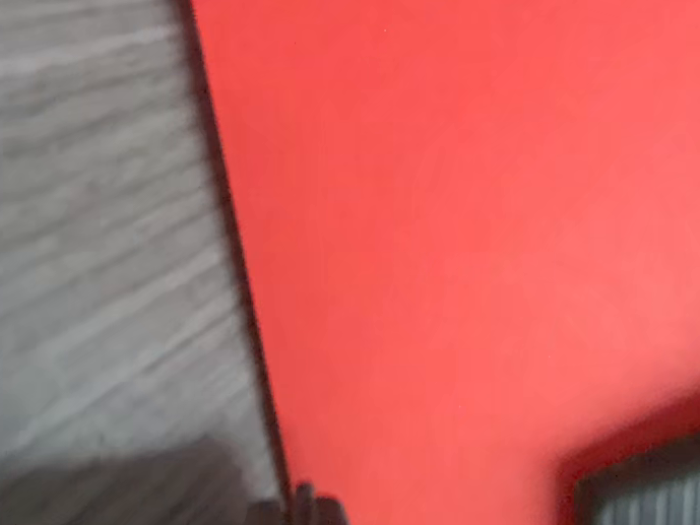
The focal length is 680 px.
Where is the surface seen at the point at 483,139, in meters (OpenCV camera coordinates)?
(0.017, -0.016, 0.090)

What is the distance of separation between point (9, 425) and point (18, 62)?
0.036m

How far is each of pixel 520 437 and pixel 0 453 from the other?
0.221 feet

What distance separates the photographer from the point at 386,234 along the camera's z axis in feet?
0.305

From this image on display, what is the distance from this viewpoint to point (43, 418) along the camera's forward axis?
0.074 meters

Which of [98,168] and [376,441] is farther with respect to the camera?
[376,441]

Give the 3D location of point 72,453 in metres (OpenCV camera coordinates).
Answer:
(-0.031, 0.020, 0.077)

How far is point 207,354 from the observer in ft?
0.305

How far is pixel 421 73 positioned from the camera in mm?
87

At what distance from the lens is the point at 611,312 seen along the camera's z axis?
9.8 centimetres

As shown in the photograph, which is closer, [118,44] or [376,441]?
[118,44]

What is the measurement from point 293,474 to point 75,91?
0.058m

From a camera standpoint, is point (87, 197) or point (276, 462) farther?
point (276, 462)

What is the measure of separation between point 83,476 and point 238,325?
28mm

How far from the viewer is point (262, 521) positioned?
0.091 meters

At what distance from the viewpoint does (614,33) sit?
8.6cm

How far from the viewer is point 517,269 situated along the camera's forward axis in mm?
96

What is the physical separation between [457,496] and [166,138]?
0.062m

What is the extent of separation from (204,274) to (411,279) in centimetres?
2.8

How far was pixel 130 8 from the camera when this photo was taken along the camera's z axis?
0.259ft

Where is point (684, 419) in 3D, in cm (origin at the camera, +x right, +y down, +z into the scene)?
(4.6, 1.9, 10.4)
